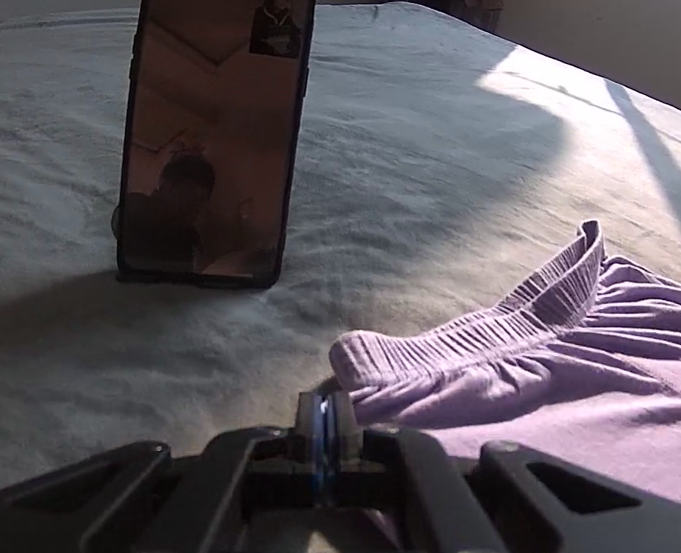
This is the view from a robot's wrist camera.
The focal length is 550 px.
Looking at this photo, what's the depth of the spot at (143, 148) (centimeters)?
22.0
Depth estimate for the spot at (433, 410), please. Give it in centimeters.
17.5
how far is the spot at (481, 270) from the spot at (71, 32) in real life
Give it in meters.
0.666
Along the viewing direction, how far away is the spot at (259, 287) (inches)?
9.7
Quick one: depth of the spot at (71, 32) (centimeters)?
64.7
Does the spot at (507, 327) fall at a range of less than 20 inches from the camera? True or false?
true
